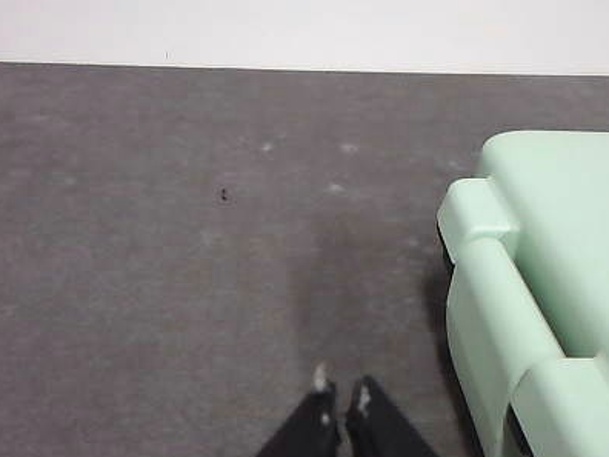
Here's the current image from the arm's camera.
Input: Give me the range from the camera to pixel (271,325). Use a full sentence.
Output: Pixel (271,325) is at a depth of 35 cm.
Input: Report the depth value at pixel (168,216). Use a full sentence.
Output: Along the camera's viewing axis, pixel (168,216) is 44 cm out.
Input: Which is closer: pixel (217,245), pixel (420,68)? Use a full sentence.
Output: When pixel (217,245) and pixel (420,68) are compared by distance to the camera, the closer is pixel (217,245).
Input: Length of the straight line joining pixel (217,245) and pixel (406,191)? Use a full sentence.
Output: The real-world distance between pixel (217,245) and pixel (406,191) is approximately 14 cm.
